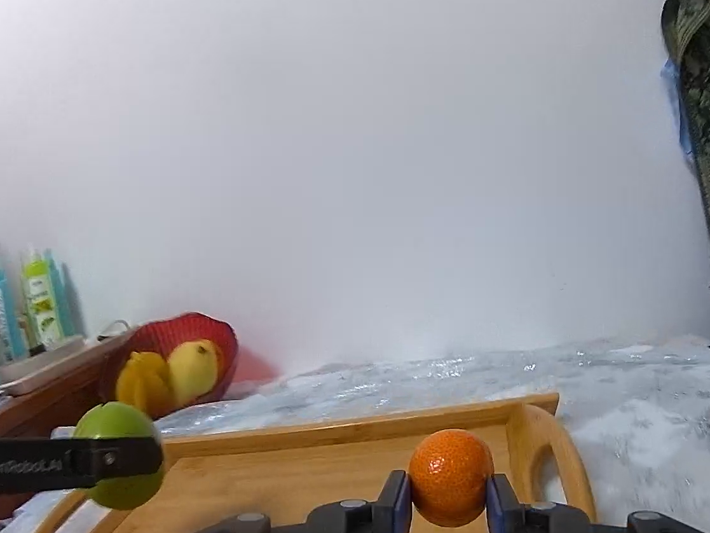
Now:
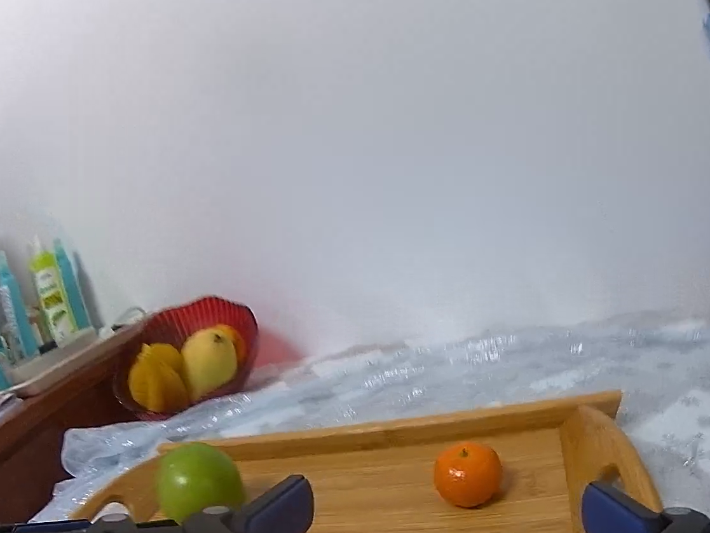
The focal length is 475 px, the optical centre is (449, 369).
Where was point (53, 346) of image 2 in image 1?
[42, 349]
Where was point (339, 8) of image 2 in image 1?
[328, 48]
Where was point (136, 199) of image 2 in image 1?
[127, 216]
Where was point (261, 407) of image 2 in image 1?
[241, 413]
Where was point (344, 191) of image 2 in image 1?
[323, 220]
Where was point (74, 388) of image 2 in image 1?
[62, 389]
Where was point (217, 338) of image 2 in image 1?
[201, 350]
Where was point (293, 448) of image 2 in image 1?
[272, 443]
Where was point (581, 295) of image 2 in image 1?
[538, 323]
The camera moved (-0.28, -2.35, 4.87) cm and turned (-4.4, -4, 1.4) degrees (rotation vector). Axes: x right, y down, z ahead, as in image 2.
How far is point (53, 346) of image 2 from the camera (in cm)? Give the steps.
Same point in image 1: (42, 349)
Lens distortion: too large to triangulate
Estimated depth ≈ 51.4 cm
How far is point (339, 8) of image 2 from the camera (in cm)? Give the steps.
Same point in image 1: (328, 48)
Lens distortion: too large to triangulate
Estimated depth ≈ 49.6 cm
